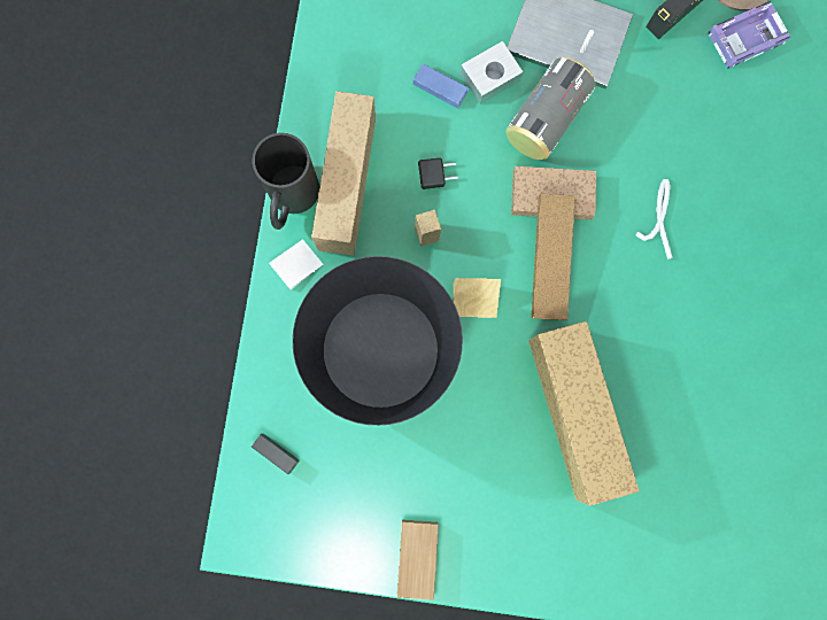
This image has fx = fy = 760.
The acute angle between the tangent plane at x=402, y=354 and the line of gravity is 90 degrees.
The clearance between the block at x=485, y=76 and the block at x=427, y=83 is 6 millimetres.
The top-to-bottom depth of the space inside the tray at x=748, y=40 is 11 millimetres.
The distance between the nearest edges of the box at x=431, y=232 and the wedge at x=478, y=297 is 61 millimetres.
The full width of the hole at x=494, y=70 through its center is 26 millimetres.
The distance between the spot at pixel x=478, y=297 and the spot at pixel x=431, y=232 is 105 millimetres.
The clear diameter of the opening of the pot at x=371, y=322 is 189 millimetres.
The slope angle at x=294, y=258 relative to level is 12 degrees.
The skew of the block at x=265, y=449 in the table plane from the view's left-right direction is 36 degrees.
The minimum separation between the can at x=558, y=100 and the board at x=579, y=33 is 6 millimetres.
